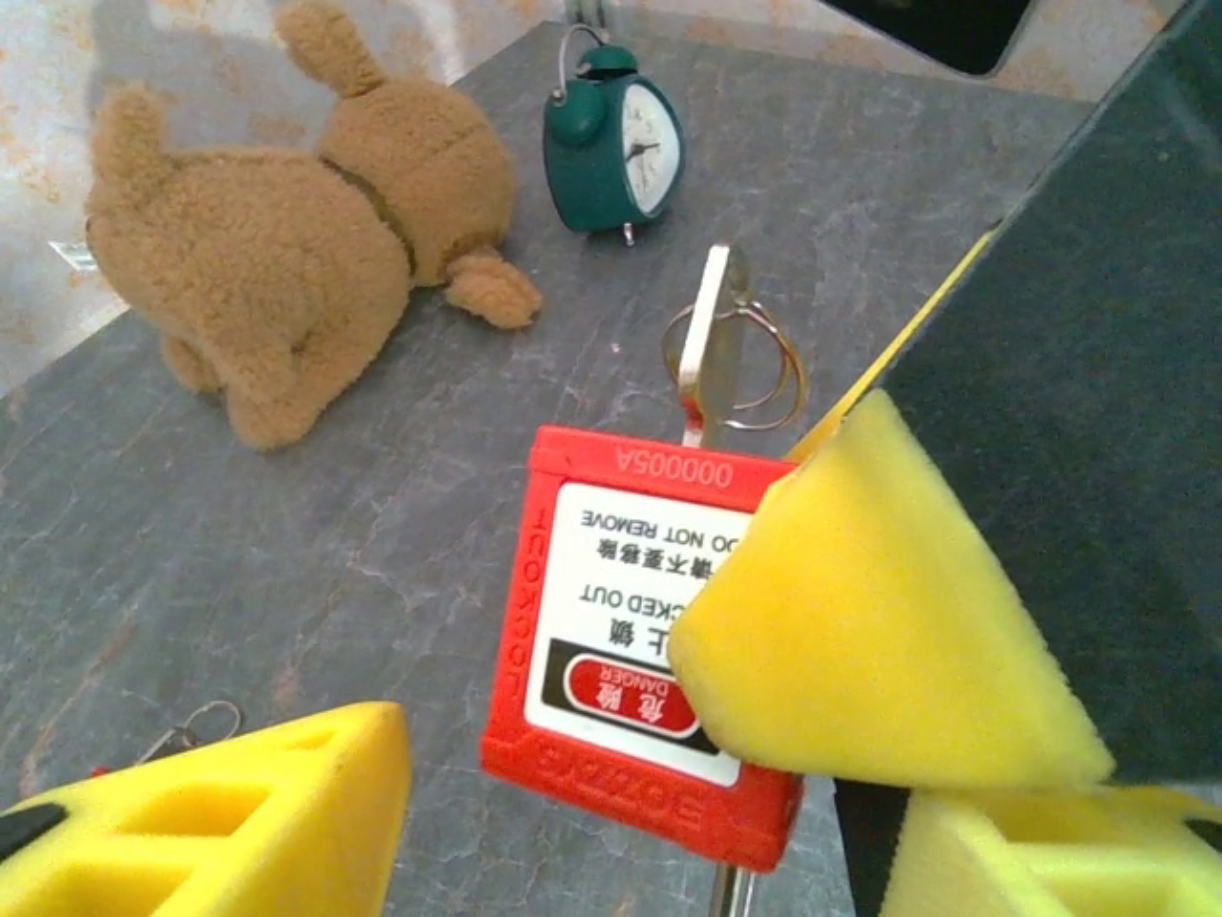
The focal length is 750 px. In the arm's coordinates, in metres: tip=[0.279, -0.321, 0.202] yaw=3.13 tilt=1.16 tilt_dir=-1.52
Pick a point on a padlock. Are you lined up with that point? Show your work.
Padlock: at (611, 650)
Where the gripper would land if lowered straight down: (611, 738)
Offset right in the image ≈ 0.002 m
Offset up in the image ≈ 0.006 m
Image right, in the arm's axes = (cos(yaw), sin(yaw)) = (cos(3.13), sin(3.13)) = (-1.000, 0.012)
Image up, in the arm's axes = (-sin(yaw), cos(yaw)) = (-0.012, -1.000)
Move = offset right × image right + offset up × image up = 0.002 × (-1.000, 0.012) + 0.006 × (-0.012, -1.000) = (-0.002, -0.006) m
New position = tip + move = (0.279, -0.321) + (-0.002, -0.006) = (0.277, -0.327) m
Length of the move = √((-0.002)² + (-0.006)²) = 0.006 m
Lined up (within 0.02 m)? 0.006 < 0.02, so yes
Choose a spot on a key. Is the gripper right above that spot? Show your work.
Key: at (711, 354)
Where the gripper would land if lowered straight down: (611, 738)
Offset right in the image ≈ 0.018 m
Offset up in the image ≈ 0.036 m
Image right, in the arm's axes = (cos(yaw), sin(yaw)) = (cos(3.13), sin(3.13)) = (-1.000, 0.012)
Image up, in the arm's axes = (-sin(yaw), cos(yaw)) = (-0.012, -1.000)
Move = offset right × image right + offset up × image up = 0.018 × (-1.000, 0.012) + 0.036 × (-0.012, -1.000) = (-0.018, -0.036) m
New position = tip + move = (0.279, -0.321) + (-0.018, -0.036) = (0.261, -0.357) m
Length of the move = √((-0.018)² + (-0.036)²) = 0.040 m
Lined up (within 0.02 m)? 0.040 ≥ 0.02, so no
